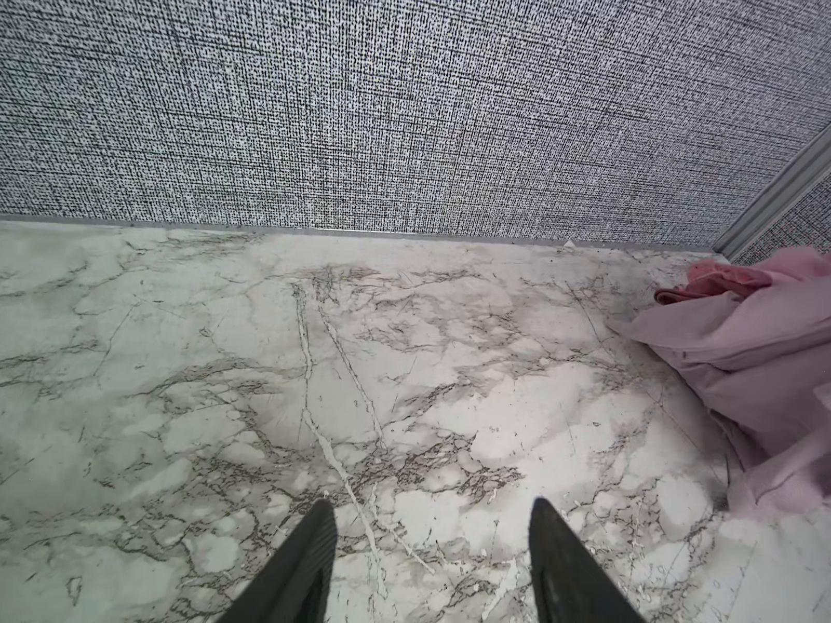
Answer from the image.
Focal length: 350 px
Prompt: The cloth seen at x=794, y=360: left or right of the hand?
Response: right

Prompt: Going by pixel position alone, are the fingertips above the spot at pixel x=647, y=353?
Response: no

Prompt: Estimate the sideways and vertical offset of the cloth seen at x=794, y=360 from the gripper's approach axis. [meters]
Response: right 0.339 and down 0.086

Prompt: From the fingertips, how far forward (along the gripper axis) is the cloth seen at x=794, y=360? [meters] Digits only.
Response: 0.205

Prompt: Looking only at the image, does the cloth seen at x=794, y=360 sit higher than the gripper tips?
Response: yes

